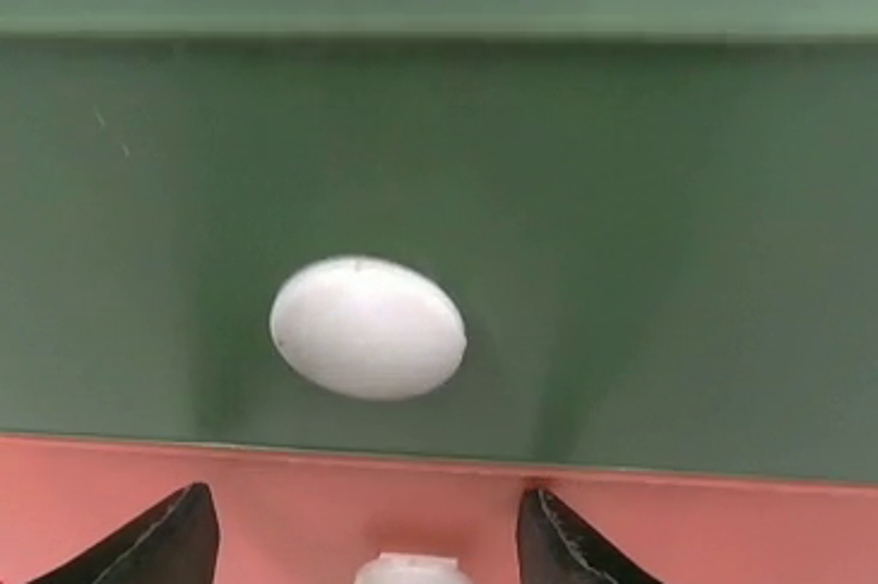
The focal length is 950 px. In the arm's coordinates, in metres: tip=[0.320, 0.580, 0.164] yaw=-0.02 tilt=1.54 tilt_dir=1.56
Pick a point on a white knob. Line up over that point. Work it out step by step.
White knob: pixel (364, 328)
Spot straight below the gripper: (365, 513)
Gap right in the picture ≈ 0.005 m
Gap up in the picture ≈ -0.010 m (measured parallel to the ground, though from here the point appears above the landing spot)
Picture right, in the arm's axes = (cos(yaw), sin(yaw)) = (cos(-0.02), sin(-0.02)) = (1.000, -0.020)
Picture up, in the arm's axes = (-sin(yaw), cos(yaw)) = (0.020, 1.000)
Move = gap right * picture right + gap up * picture up = 0.005 * (1.000, -0.020) + (-0.010) * (0.020, 1.000) = (0.005, -0.010) m
Target = tip + move = (0.320, 0.580) + (0.005, -0.010) = (0.325, 0.570) m
Length of the move = sqrt(0.005^2 + (-0.010)^2) = 0.011 m
Lined up before moving (within 0.02 m)? 0.011 < 0.02, so yes
